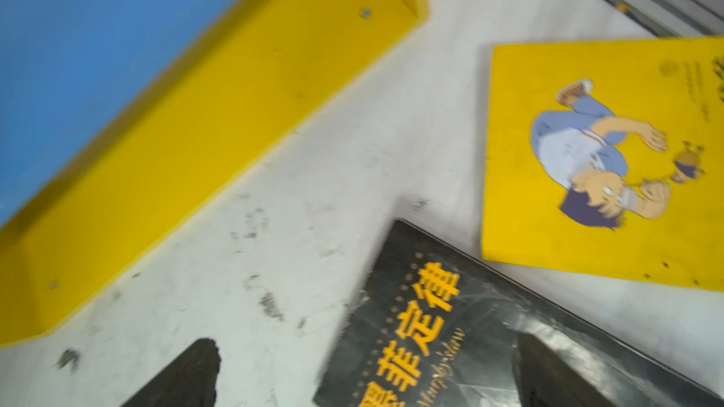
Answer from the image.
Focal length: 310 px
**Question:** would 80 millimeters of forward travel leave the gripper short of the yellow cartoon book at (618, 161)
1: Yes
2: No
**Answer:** 1

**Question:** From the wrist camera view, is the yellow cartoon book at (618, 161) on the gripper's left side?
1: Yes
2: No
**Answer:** 2

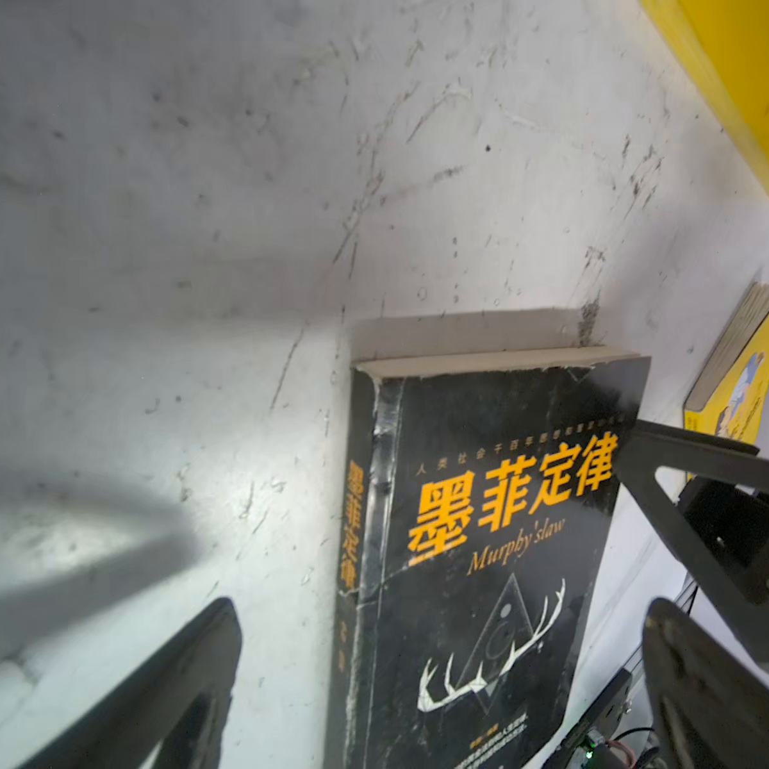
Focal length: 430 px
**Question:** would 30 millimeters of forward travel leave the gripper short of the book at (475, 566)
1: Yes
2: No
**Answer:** 1

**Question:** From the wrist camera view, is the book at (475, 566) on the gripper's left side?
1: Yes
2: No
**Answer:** 2

